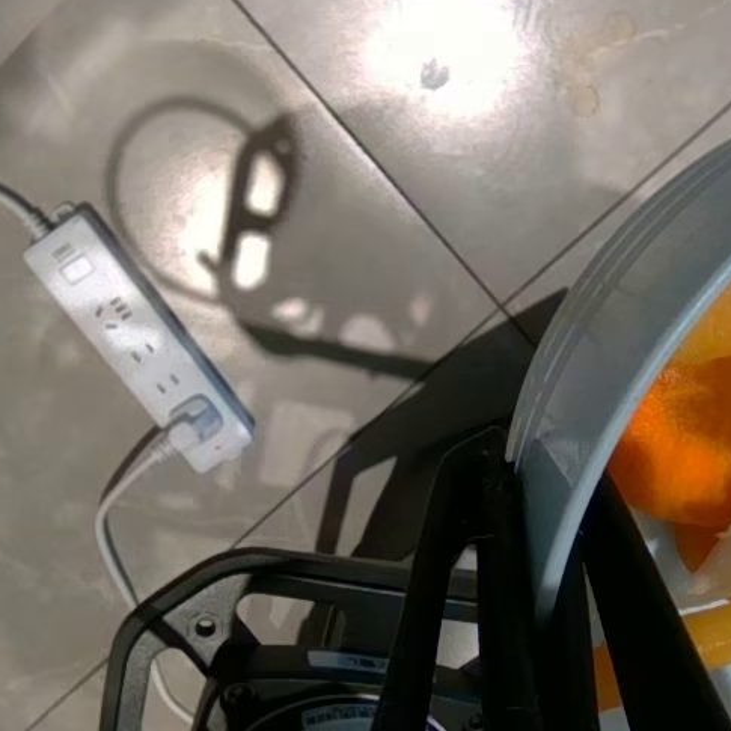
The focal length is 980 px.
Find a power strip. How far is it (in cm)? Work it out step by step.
Position in the image: (82, 266)
Edges: (53, 230), (235, 454)
Size in the image = √((235 − 53)² + (454 − 230)²) = 289 px
True size ≈ 21.0 cm
Distance = focal length × true size / size in the image = 980 × 21.0 / 289 = 71.2 cm
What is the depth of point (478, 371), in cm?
81.8
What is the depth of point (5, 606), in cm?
84.9
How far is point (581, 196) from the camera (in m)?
0.770
